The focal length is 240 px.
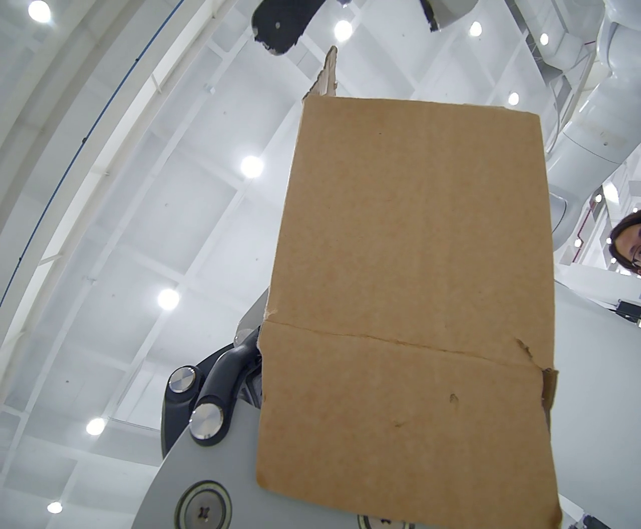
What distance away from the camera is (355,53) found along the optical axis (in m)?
3.179

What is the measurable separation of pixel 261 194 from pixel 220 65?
1.740 metres

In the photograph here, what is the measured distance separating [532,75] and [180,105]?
5917 mm

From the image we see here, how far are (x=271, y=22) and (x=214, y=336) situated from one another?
4.508 metres

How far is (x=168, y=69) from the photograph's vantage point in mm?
2868

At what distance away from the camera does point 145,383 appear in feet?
12.897

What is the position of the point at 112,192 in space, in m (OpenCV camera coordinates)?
(-2.590, -0.870, 3.208)

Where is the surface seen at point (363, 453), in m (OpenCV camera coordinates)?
(0.012, 0.039, 0.046)

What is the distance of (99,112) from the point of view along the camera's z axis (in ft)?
9.096

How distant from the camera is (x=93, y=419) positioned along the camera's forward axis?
3.780 metres

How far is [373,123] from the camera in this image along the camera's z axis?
69mm

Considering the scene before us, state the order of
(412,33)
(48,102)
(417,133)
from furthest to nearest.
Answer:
(412,33) > (48,102) > (417,133)

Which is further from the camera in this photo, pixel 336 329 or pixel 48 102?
pixel 48 102

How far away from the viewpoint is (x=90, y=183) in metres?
2.899

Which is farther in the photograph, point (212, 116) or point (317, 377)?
point (212, 116)

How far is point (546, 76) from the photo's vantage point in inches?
145.24

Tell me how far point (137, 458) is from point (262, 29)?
5794 millimetres
